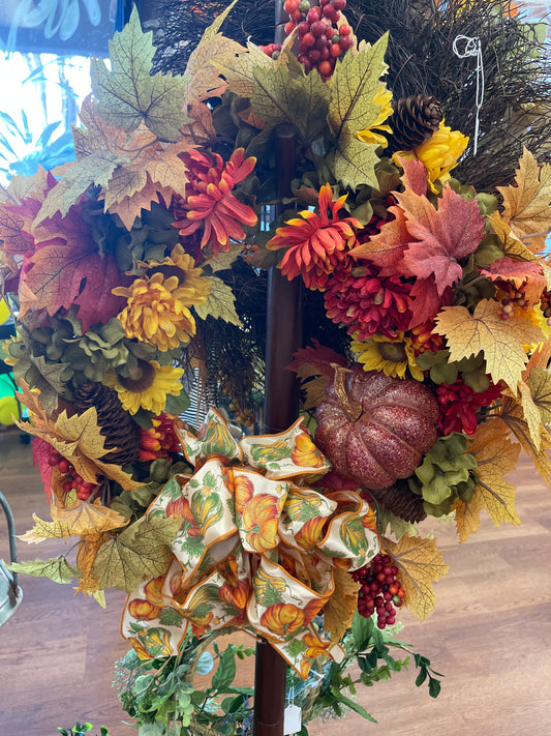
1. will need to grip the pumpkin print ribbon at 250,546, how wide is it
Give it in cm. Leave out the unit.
25
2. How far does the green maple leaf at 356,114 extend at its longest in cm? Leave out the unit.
12
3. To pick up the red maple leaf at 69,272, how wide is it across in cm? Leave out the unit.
10
